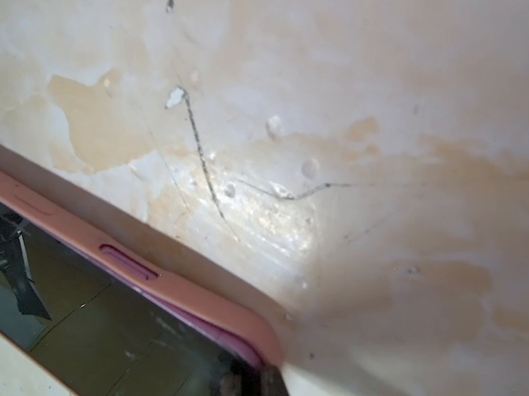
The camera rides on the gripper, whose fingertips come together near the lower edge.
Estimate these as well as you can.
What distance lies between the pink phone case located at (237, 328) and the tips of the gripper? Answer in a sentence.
Right now, the pink phone case is 1.5 centimeters from the gripper tips.
